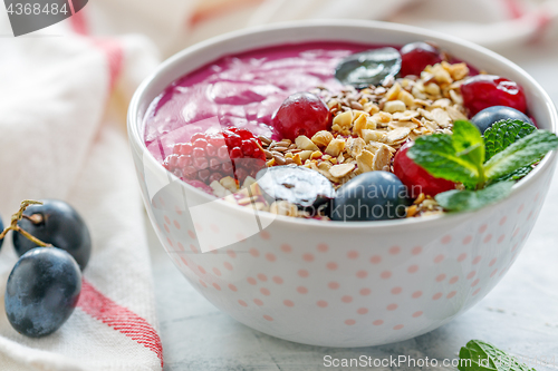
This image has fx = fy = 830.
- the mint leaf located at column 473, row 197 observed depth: 210 millimeters
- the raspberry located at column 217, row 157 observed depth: 234 millimeters
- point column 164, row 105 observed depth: 275 millimeters
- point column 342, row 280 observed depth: 212 millimeters
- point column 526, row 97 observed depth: 267 millimeters
